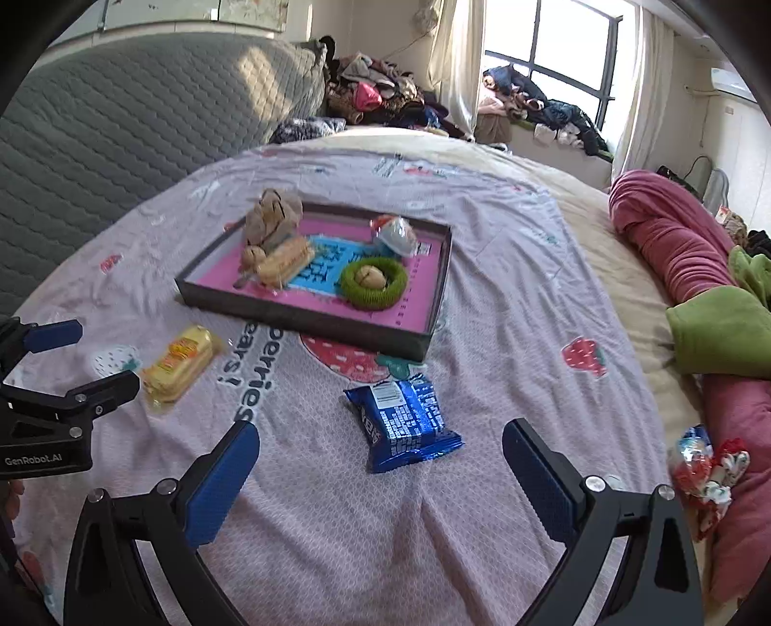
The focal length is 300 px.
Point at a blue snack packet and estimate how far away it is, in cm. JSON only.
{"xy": [403, 420], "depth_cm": 19.7}
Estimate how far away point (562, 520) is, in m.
0.060
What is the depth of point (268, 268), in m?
0.307
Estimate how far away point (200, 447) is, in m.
0.180
